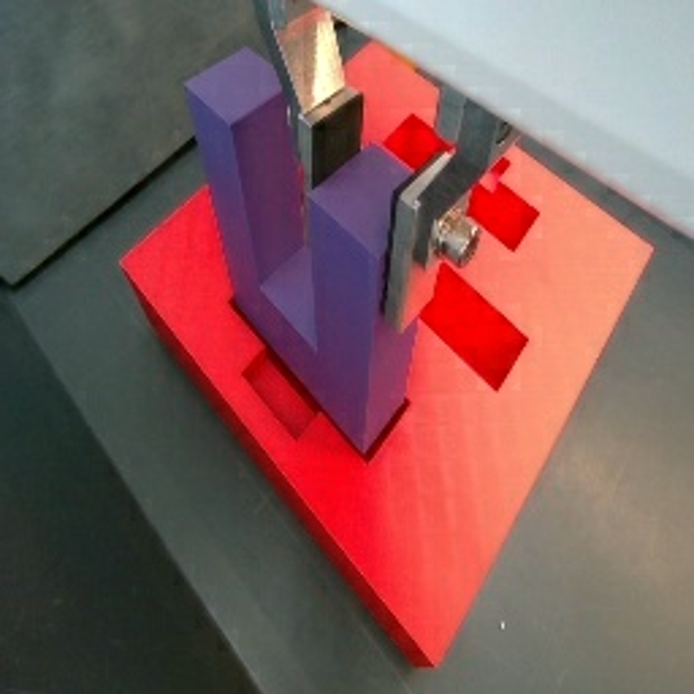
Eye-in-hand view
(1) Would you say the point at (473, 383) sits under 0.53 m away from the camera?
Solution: Yes
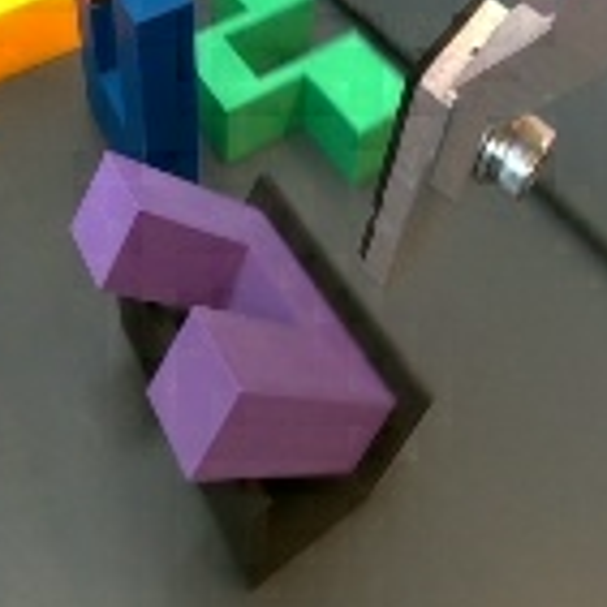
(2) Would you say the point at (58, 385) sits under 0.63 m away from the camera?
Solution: Yes
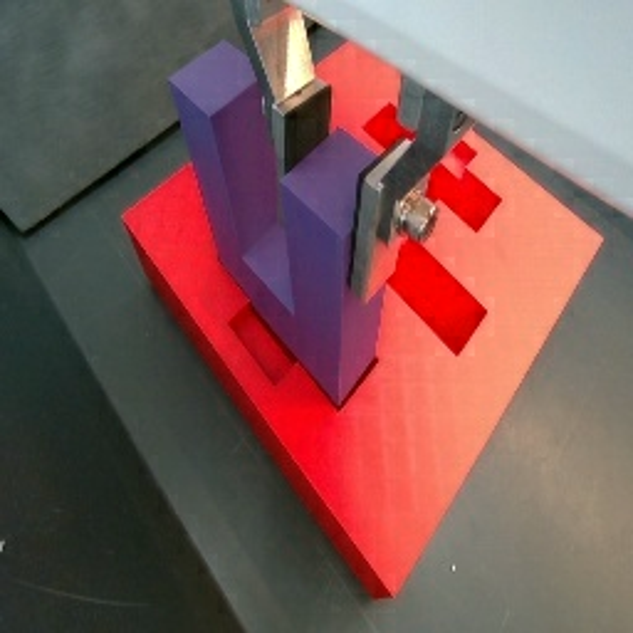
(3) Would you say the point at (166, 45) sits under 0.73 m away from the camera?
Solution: Yes
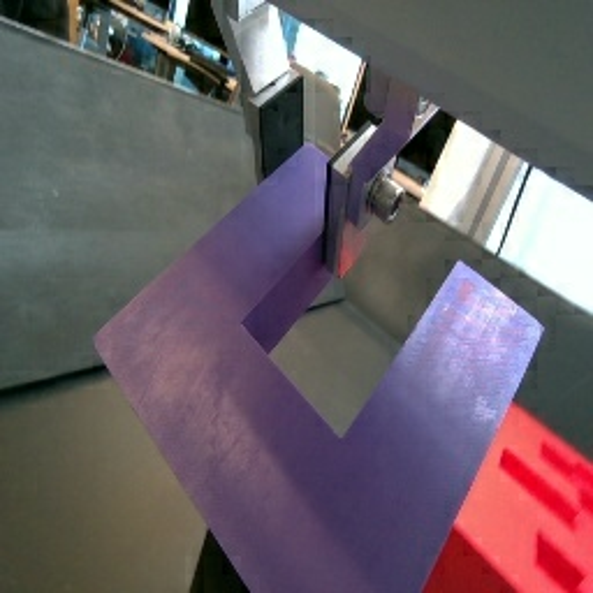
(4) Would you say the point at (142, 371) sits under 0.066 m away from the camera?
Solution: No
